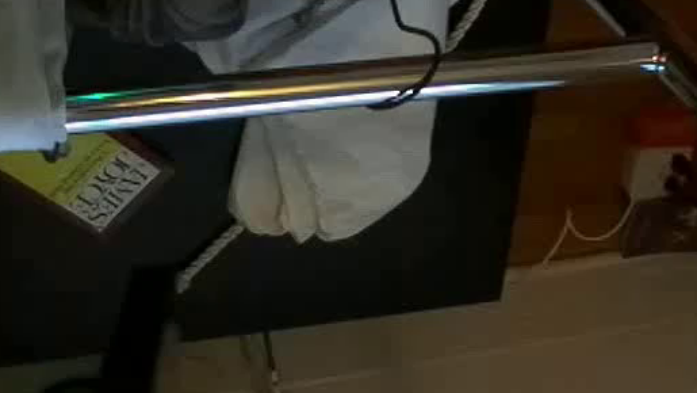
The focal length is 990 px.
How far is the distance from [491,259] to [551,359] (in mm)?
561

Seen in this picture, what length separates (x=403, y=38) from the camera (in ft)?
2.815

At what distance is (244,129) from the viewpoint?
0.951 metres

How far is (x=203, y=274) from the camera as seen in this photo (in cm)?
104.2

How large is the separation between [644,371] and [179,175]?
3.132ft

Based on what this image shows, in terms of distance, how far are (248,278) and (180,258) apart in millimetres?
79

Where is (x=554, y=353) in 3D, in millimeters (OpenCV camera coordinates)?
(327, 253, 1639)

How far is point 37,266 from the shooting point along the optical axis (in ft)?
3.218

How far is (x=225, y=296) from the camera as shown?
1.067 meters

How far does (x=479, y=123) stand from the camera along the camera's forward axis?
3.314ft

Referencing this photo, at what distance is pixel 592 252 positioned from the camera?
1.788 metres

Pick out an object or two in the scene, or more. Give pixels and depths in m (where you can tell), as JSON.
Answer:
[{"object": "black hook", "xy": [439, 53]}, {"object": "railing", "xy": [533, 68], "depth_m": 0.491}]

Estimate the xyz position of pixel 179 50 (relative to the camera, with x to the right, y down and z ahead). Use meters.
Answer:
(-0.153, -0.131, 0.886)

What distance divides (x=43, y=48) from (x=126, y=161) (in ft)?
1.578

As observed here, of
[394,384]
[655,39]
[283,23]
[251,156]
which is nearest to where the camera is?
[655,39]

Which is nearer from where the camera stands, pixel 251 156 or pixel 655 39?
pixel 655 39

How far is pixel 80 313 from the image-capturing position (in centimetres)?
103.3

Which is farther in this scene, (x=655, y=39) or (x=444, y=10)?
(x=444, y=10)
